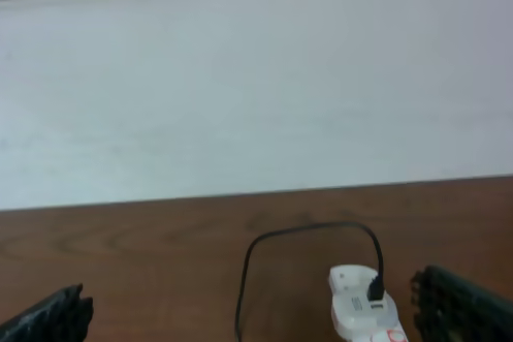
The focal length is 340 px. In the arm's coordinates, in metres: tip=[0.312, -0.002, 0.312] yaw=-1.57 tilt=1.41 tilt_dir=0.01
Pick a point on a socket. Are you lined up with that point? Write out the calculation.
Socket: pixel (373, 329)
Spot straight below the gripper: below the picture
Gap right in the picture ~ 0.129 m
Gap up in the picture ~ 0.158 m
Picture right, in the arm's axes = (cos(yaw), sin(yaw)) = (cos(-1.57), sin(-1.57)) = (0.001, -1.000)
Picture up, in the arm's axes = (-sin(yaw), cos(yaw)) = (1.000, 0.001)
Move = gap right * picture right + gap up * picture up = 0.129 * (0.001, -1.000) + 0.158 * (1.000, 0.001) = (0.158, -0.129) m
Goal = tip + move = (0.312, -0.002) + (0.158, -0.129) = (0.470, -0.131) m
Distance to move = sqrt(0.158**2 + (-0.129)**2) = 0.204 m
Lined up (within 0.02 m)? 0.204 >= 0.02, so no
